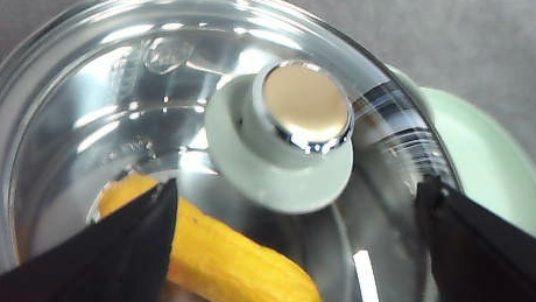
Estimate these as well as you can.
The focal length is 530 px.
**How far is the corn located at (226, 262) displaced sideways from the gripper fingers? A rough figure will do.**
Left: 0.04m.

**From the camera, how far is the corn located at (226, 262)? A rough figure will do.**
0.26m.

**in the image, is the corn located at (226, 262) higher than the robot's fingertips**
No.

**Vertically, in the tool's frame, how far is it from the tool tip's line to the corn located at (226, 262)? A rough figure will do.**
Down: 0.10m.

